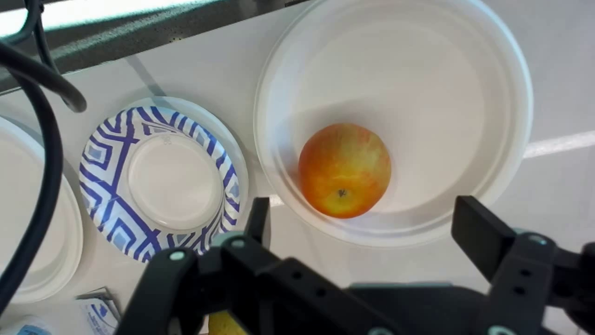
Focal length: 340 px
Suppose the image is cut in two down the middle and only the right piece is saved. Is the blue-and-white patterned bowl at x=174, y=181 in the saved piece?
no

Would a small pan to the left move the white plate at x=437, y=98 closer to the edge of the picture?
yes

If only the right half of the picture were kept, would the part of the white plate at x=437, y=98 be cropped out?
no

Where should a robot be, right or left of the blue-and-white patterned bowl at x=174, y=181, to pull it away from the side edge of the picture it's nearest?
right

